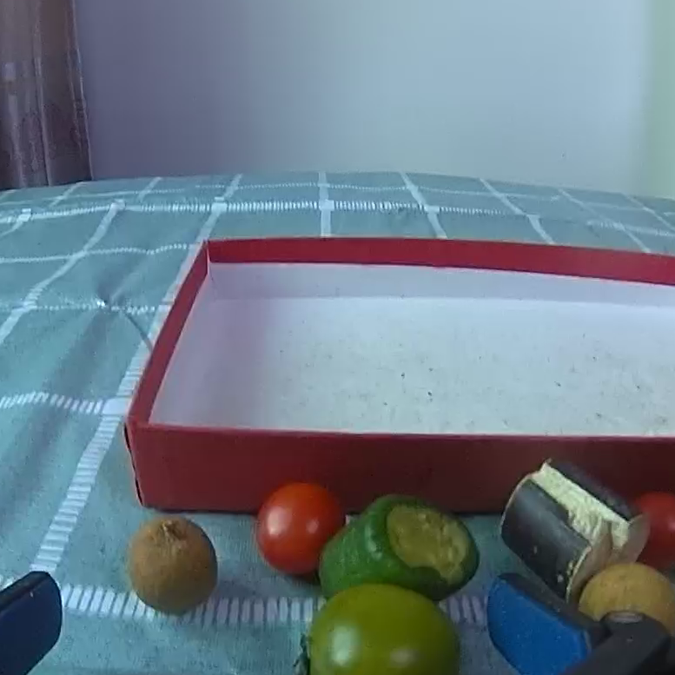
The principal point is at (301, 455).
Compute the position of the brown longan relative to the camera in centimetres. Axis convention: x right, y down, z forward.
(-2.7, 3.7, 16.5)
